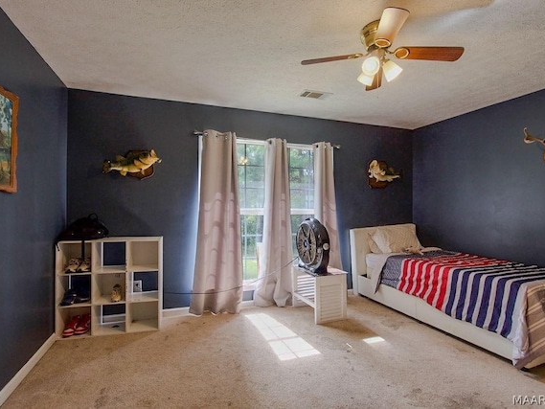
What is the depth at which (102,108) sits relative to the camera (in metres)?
3.08

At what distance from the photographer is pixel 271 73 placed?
2.64 meters

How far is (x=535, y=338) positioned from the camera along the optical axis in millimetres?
2125

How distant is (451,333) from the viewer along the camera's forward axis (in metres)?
2.75

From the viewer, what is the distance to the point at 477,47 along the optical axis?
221cm

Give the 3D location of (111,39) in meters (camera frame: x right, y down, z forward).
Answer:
(-1.15, -1.18, 2.12)

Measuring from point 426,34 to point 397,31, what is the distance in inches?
20.6

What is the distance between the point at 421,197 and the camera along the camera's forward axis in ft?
14.5

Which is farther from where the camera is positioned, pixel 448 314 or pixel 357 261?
pixel 357 261

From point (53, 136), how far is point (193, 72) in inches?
52.7

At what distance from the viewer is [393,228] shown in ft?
13.6

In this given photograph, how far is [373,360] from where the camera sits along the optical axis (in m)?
2.32

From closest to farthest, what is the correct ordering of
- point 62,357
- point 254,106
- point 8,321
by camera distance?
point 8,321 < point 62,357 < point 254,106

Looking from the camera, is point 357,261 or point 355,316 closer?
point 355,316

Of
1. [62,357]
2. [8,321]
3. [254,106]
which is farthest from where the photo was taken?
[254,106]

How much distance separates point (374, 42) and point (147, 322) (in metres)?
3.13

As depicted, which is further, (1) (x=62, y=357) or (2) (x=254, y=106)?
(2) (x=254, y=106)

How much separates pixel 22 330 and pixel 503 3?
3.67m

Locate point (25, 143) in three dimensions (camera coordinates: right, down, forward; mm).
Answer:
(-1726, -429, 2073)

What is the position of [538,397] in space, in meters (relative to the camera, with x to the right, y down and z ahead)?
(1.67, 1.21, 1.88)

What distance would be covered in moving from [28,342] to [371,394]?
240 centimetres

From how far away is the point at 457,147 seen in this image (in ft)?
12.8

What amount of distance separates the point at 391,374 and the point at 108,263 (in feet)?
9.07
